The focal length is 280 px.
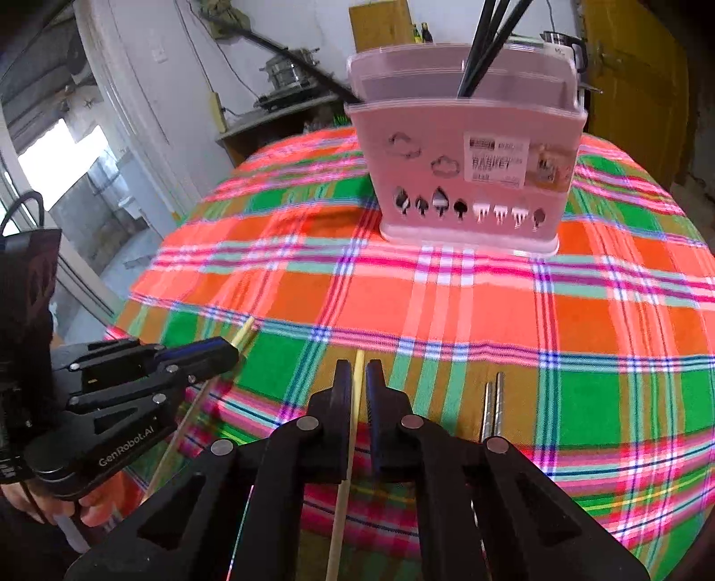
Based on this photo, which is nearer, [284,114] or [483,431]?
[483,431]

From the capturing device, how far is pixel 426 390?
135mm

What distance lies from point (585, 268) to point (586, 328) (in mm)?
52

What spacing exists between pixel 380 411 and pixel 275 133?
1525 millimetres

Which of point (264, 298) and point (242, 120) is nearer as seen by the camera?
point (264, 298)

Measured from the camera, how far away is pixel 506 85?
11.4 centimetres

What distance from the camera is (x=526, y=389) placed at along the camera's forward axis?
11.7 centimetres

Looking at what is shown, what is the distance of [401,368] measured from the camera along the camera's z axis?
147 mm

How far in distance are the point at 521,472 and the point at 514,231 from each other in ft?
0.530

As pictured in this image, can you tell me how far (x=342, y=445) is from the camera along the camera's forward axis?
74 mm

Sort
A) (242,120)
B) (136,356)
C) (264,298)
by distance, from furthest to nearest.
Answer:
1. (242,120)
2. (264,298)
3. (136,356)

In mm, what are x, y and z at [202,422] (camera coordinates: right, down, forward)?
(-104, 83, 153)

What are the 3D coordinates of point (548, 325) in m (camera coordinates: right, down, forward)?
(0.114, 0.015, 0.133)

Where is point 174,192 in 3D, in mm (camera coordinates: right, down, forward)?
(-880, -522, 1052)

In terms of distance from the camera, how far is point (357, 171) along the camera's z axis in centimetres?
28.6

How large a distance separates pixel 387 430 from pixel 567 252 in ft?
0.606

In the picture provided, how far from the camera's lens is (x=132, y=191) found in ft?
4.401

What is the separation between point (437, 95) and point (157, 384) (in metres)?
0.234

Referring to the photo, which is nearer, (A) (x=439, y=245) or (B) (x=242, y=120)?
(A) (x=439, y=245)

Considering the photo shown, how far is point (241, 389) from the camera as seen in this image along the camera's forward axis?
163mm

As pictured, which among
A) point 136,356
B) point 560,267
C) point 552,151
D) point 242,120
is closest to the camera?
point 552,151

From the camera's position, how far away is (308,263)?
21.5 centimetres

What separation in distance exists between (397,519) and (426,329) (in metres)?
0.106
